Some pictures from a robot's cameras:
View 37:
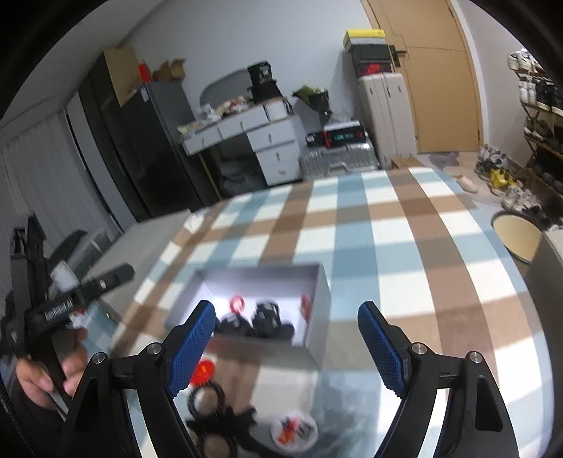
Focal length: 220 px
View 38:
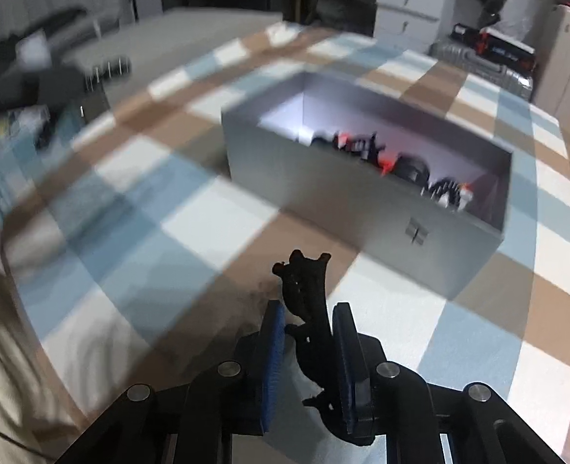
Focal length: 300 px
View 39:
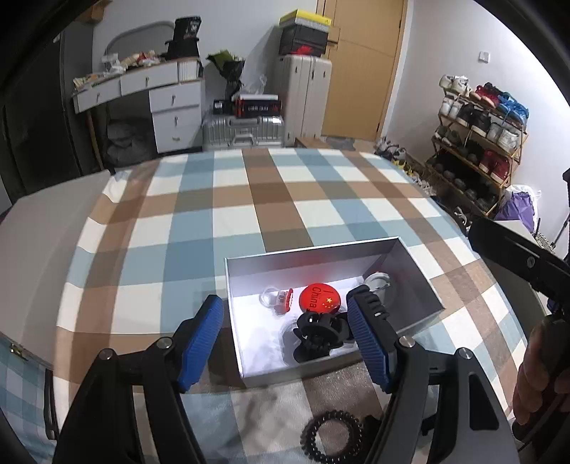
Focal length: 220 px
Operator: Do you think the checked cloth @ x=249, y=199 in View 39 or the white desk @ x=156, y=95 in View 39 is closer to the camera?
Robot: the checked cloth
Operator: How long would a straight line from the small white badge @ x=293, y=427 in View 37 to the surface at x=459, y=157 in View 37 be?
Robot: 2.113m
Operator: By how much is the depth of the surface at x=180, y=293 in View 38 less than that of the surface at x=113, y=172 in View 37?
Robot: 1.727m
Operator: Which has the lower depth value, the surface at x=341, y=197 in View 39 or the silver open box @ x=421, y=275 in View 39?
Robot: the silver open box @ x=421, y=275 in View 39
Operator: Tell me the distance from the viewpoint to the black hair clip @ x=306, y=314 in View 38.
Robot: 0.124m
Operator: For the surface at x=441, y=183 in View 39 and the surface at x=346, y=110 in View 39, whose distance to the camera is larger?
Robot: the surface at x=346, y=110 in View 39
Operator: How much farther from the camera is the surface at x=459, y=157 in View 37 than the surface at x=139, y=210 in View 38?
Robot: 1.115m
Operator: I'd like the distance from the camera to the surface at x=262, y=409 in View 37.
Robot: 0.169m
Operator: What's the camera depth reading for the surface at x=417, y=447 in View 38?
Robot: 0.046m
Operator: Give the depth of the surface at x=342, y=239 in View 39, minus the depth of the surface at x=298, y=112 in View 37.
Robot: -1.277m
